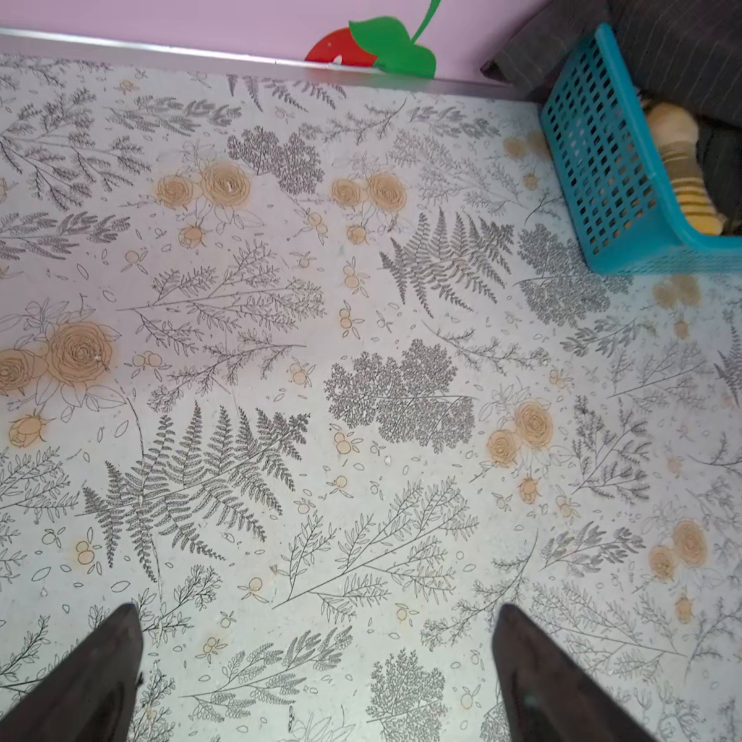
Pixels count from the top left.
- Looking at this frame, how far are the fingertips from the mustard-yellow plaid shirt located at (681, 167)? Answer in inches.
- approx 17.1 inches
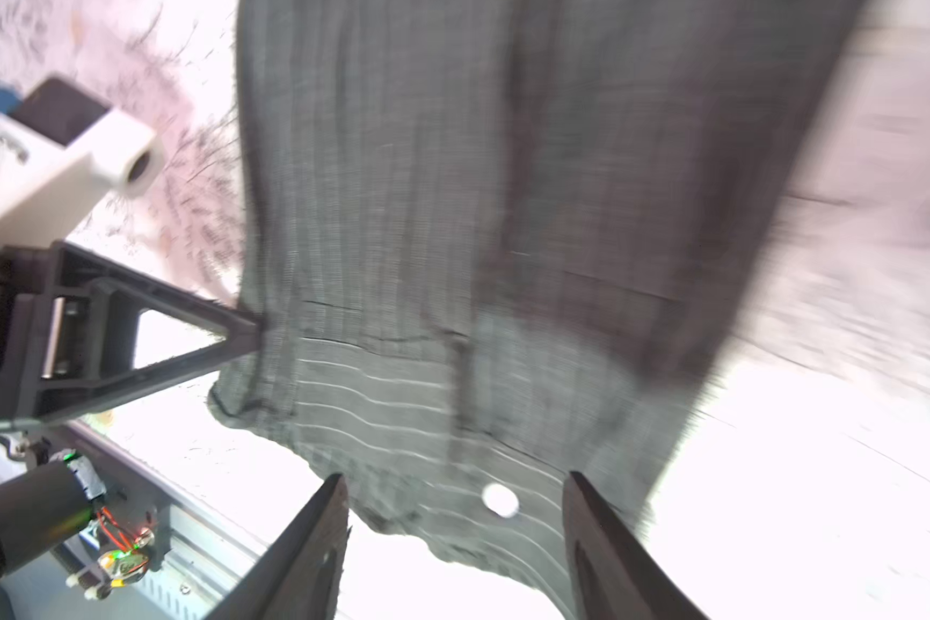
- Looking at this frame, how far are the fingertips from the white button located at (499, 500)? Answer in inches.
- approx 3.5 inches
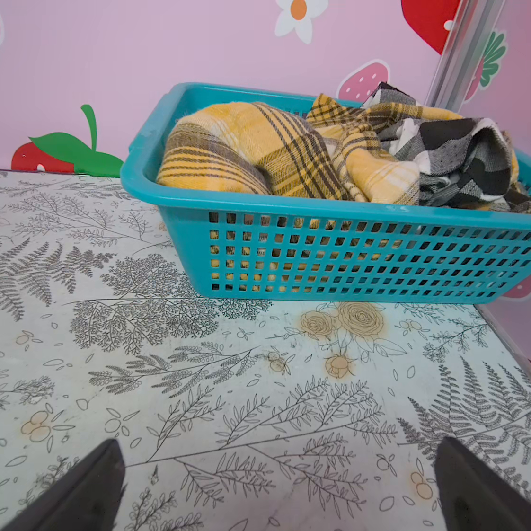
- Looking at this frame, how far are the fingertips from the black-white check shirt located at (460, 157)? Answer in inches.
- approx 9.3 inches
